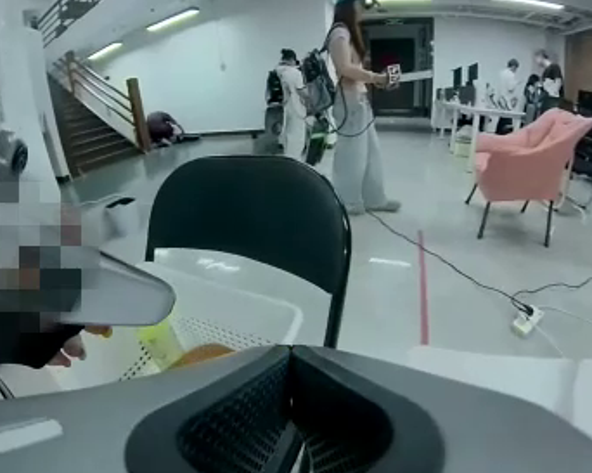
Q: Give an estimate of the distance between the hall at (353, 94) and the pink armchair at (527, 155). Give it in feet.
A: 4 feet.
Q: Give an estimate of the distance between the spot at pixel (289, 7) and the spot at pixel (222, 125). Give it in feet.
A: 8 feet.
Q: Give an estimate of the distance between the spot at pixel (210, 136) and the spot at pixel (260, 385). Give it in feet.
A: 17 feet.
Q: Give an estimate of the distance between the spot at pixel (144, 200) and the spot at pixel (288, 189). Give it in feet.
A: 8 feet.
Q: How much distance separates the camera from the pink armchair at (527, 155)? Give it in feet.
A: 4 feet.
